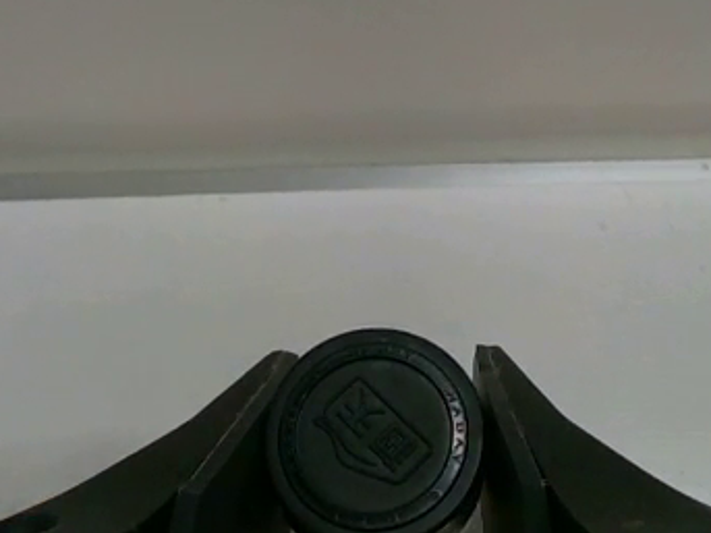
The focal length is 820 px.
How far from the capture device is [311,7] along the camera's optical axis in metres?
0.453

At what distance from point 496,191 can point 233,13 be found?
0.654 feet

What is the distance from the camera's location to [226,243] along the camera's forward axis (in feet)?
1.768

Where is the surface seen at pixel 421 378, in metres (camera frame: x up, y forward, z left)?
(-0.015, 0.112, -0.009)

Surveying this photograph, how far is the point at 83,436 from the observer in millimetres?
483

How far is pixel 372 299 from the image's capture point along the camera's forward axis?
0.504 meters

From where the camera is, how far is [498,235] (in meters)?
0.516

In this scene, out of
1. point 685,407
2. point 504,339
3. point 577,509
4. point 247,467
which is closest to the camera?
point 577,509

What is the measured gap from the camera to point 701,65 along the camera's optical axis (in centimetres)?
47.0

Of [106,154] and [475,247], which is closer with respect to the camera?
[475,247]

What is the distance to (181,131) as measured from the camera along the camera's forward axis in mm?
562

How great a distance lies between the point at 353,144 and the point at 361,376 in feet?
1.512

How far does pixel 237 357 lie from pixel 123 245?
0.119 m

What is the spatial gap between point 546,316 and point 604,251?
5.9 centimetres

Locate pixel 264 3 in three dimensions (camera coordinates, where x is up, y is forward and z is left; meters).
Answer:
(0.146, 0.454, 0.050)

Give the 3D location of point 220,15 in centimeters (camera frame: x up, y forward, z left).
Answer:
(14.1, 46.4, 7.5)

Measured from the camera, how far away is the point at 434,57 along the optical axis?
48.1cm

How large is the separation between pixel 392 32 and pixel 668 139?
0.208 meters

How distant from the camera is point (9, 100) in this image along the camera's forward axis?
0.543 metres

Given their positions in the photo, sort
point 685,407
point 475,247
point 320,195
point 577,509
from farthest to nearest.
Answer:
point 320,195
point 475,247
point 685,407
point 577,509

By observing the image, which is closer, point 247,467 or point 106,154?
point 247,467

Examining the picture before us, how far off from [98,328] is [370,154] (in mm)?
212

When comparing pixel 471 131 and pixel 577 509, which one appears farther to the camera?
pixel 471 131
